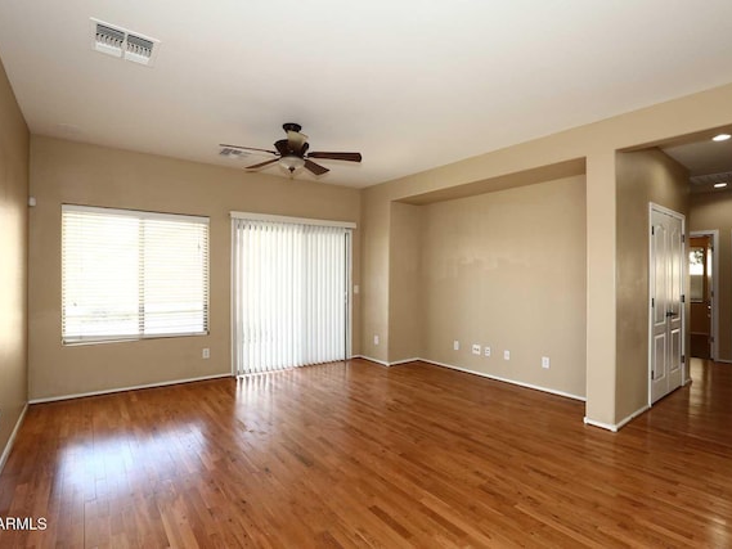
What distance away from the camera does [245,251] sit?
5.45 meters

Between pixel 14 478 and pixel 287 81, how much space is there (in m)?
3.40

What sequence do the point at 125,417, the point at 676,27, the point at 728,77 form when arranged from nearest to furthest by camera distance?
1. the point at 676,27
2. the point at 728,77
3. the point at 125,417

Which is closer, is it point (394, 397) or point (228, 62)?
point (228, 62)

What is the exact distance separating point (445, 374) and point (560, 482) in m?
2.93

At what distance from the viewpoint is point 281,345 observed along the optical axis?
576 cm

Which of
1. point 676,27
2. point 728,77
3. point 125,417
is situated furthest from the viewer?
point 125,417

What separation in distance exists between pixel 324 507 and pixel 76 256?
3.93m

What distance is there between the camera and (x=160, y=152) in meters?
4.72

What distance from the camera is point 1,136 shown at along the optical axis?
2.80m

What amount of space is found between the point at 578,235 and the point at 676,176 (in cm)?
159

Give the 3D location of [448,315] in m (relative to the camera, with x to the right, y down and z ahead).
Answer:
(1.27, 0.64, 6.04)

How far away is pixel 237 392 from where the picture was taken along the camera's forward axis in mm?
4653

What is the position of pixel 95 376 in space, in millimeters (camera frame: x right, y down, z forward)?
(-3081, 1159, 4462)

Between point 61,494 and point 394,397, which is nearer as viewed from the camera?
point 61,494

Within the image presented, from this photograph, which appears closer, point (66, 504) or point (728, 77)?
point (66, 504)

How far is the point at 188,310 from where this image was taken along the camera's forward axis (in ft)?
16.6

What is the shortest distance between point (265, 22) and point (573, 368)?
180 inches

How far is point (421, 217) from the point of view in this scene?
21.3ft

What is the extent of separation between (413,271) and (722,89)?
4179 millimetres

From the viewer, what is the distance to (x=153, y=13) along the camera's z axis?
220 cm

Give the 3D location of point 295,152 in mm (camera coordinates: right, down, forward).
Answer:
(-646, -1113, 3571)

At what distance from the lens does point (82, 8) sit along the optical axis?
2.17 m
